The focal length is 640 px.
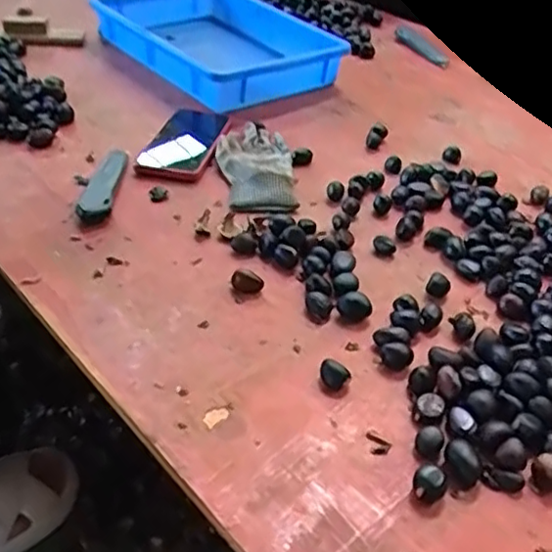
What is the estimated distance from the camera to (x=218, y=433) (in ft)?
1.496

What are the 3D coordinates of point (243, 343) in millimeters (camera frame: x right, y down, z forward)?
(-27, 56, 531)

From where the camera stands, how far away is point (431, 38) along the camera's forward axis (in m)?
1.141

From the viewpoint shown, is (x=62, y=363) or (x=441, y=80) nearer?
(x=441, y=80)

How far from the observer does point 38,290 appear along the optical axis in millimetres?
562

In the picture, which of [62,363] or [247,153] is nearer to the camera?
[247,153]

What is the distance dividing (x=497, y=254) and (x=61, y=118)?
22.09 inches

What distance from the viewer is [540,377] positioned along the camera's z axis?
19.51 inches

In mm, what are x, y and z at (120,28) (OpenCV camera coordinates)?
(-256, -408, 1047)

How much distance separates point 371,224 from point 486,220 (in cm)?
12.2

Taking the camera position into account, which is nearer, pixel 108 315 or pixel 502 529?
pixel 502 529

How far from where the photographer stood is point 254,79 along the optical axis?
0.866m

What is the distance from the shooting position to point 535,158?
2.710 ft

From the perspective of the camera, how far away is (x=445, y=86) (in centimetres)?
97.9

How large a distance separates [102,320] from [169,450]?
15.0 cm

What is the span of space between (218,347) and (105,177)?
0.278 m

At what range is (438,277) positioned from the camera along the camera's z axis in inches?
23.36

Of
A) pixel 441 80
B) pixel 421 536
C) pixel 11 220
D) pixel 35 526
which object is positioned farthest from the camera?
pixel 441 80

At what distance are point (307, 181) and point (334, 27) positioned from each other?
531 millimetres

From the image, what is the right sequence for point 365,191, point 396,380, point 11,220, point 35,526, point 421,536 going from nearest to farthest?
point 421,536, point 396,380, point 11,220, point 365,191, point 35,526

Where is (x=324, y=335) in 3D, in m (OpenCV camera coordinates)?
(0.041, 0.051, 0.544)

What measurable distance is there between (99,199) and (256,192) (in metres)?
0.167

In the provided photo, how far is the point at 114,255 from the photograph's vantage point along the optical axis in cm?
61.1
